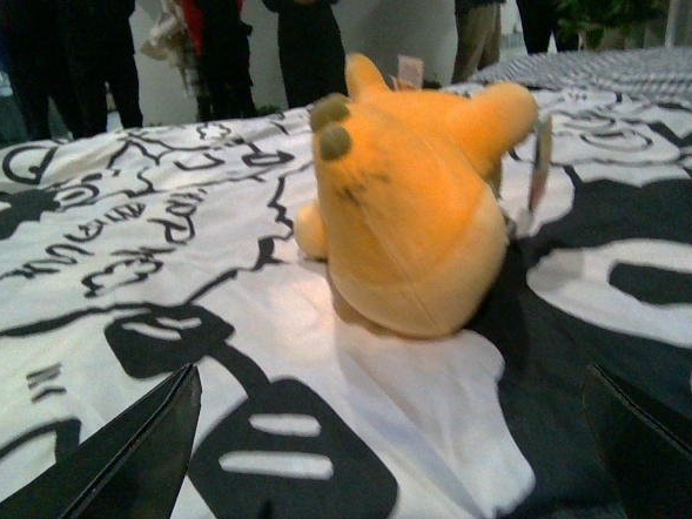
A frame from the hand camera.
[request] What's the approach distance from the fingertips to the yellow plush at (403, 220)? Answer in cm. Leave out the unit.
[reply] 12.5
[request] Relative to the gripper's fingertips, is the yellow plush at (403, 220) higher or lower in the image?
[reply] higher
